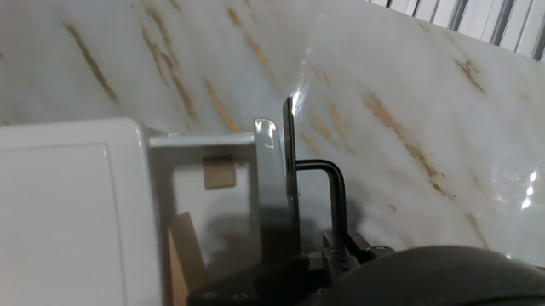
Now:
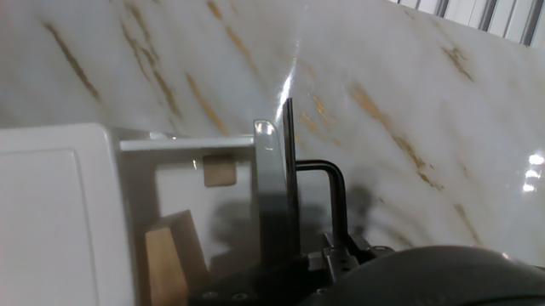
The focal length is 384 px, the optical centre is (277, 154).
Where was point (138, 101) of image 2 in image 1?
[156, 104]
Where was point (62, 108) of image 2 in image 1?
[81, 109]
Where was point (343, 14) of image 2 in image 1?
[359, 25]
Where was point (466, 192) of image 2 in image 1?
[477, 202]
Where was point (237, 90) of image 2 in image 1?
[253, 96]
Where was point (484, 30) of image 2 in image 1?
[496, 44]
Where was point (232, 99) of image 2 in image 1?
[249, 105]
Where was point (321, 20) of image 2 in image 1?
[337, 30]
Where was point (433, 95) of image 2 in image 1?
[446, 106]
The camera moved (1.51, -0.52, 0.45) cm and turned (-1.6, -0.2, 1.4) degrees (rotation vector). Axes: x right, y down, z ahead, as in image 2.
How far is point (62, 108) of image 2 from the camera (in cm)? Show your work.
Match in image 1: (81, 109)
Lens distortion: small
Corrected for the turn = (81, 109) rotated by (1.6, 0.2, -1.4) degrees = (81, 103)
Shift in x = 81 - 62 = 19 px
Pixels from centre = 81 - 277 = -196 px
Depth = (focal length * move right - pixels from centre * move ahead) / shift = (384 * 1.51 - (-196) * 0.45) / 19 = (579.84 - (-88.2)) / 19 = 668.04 / 19 = 35.2 cm
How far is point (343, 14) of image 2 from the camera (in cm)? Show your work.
Match in image 1: (359, 25)
Lens distortion: small
Corrected for the turn = (359, 25) rotated by (1.6, 0.2, -1.4) degrees = (358, 11)
Shift in x = 358 - 343 = 15 px
Pixels from centre = 358 - 277 = 81 px
Depth = (focal length * move right - pixels from centre * move ahead) / shift = (384 * 1.51 - 81 * 0.45) / 15 = (579.84 - 36.45) / 15 = 543.39 / 15 = 36.2 cm
